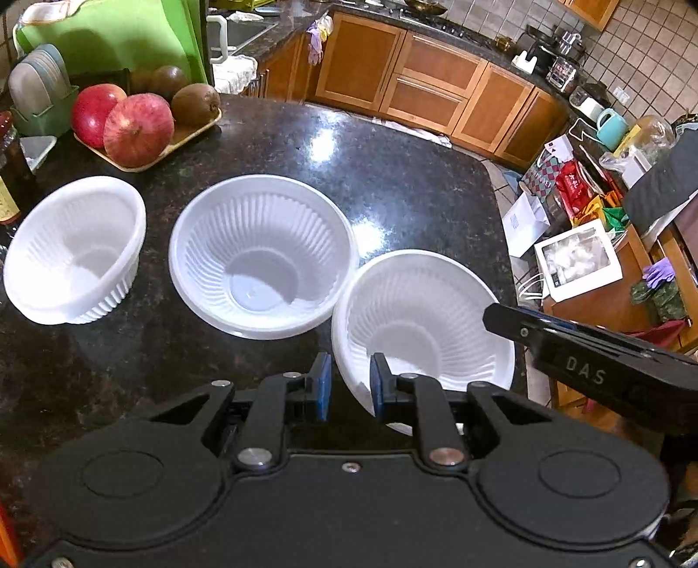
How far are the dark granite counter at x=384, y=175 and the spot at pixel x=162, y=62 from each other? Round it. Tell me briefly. Approximately 16 in.
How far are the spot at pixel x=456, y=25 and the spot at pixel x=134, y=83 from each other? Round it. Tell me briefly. Approximately 102 in.
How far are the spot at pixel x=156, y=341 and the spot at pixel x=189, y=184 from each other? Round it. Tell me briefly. Approximately 7 in.
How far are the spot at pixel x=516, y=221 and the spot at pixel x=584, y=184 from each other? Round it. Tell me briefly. Approximately 20 in.
